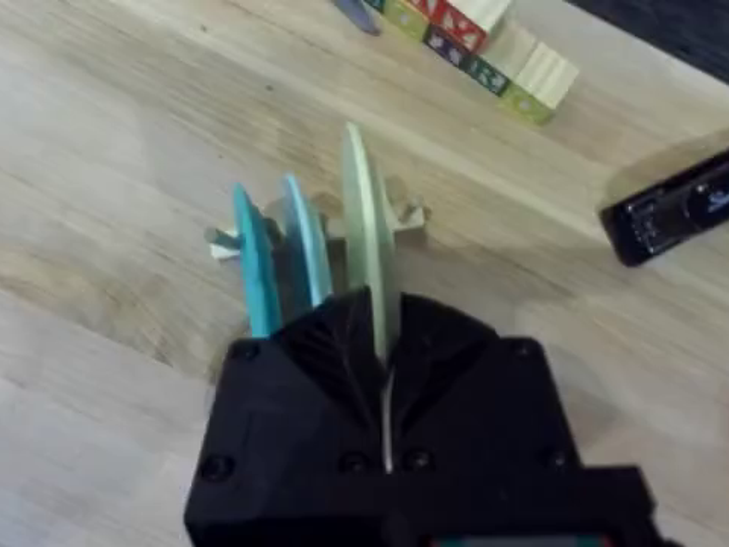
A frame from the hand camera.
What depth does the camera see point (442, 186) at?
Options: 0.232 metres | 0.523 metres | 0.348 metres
0.348 metres
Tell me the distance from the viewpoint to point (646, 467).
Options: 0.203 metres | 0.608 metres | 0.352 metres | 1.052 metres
0.352 metres
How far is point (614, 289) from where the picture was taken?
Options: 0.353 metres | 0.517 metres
0.353 metres
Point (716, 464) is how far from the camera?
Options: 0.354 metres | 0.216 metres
0.354 metres
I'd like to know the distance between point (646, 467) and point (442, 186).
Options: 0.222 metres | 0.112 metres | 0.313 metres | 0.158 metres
0.222 metres
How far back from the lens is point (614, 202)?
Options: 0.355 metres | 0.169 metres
0.355 metres
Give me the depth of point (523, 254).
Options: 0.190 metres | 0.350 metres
0.350 metres
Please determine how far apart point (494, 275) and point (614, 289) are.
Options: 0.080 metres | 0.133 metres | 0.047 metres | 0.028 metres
0.080 metres
